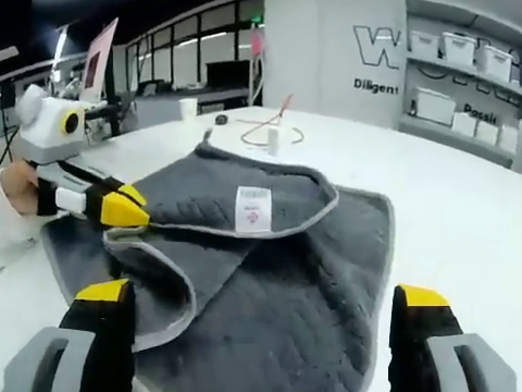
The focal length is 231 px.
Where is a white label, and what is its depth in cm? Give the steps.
Location: (252, 207)
Edge pixels: (235, 209), (271, 209)
Apparent span = 271 - 235 = 36 px
Real span ≈ 3.2 cm
Distance from the camera = focal length * real span / apparent span = 231 * 3.2 / 36 = 20.5 cm
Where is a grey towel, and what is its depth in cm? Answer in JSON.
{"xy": [299, 292], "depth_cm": 17.2}
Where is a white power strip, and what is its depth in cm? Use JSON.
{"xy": [272, 141], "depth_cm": 45.9}
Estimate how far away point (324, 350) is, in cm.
12.2
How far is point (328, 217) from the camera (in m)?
0.26
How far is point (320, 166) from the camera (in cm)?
42.6
